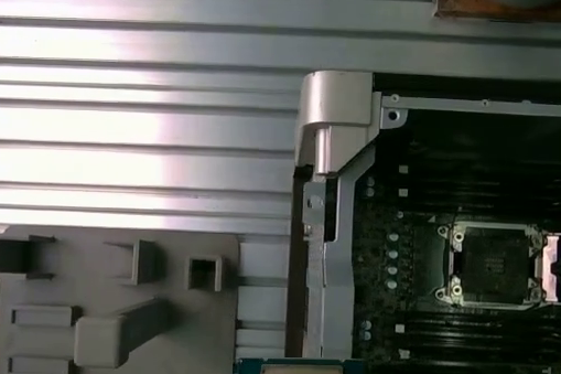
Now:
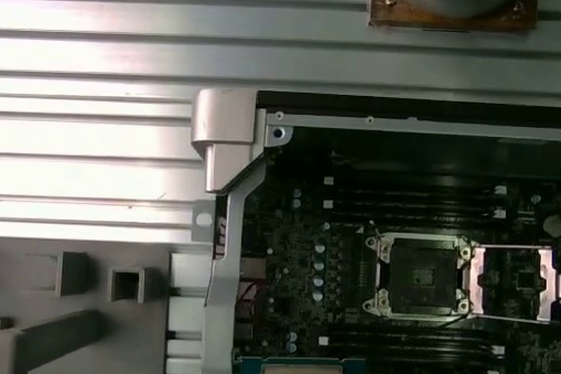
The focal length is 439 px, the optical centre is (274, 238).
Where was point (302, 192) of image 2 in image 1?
[375, 181]
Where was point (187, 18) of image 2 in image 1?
[258, 8]
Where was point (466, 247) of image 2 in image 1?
[538, 236]
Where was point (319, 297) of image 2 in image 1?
[393, 285]
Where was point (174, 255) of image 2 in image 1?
[243, 244]
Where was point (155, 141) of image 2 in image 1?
[223, 131]
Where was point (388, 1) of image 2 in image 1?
out of view
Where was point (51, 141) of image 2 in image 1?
[118, 131]
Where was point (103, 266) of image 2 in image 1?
[173, 255]
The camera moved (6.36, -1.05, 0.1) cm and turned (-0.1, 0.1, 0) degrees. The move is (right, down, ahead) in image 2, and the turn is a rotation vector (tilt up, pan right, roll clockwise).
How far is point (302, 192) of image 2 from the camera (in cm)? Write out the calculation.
Same point in image 1: (375, 181)
Lens distortion: small
Corrected for the turn = (375, 181) rotated by (0.1, -0.1, 0) degrees = (374, 180)
Parallax in x = 374 - 302 = 72 px
Pixels from centre = 374 - 274 = 100 px
Depth = (focal length × move right - pixels from centre × move ahead) / parallax = (439 × 6.36 - 100 × 0.1) / 72 = (2792.04 - 10) / 72 = 2782.04 / 72 = 38.6 cm
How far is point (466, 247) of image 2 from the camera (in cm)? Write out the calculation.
Same point in image 1: (538, 236)
Lens distortion: small
Corrected for the turn = (538, 236) rotated by (0.1, -0.1, 0) degrees = (537, 235)
Parallax in x = 537 - 466 = 71 px
Pixels from centre = 537 - 274 = 263 px
Depth = (focal length × move right - pixels from centre × move ahead) / parallax = (439 × 6.36 - 263 × 0.1) / 71 = (2792.04 - 26.3) / 71 = 2765.74 / 71 = 39.0 cm
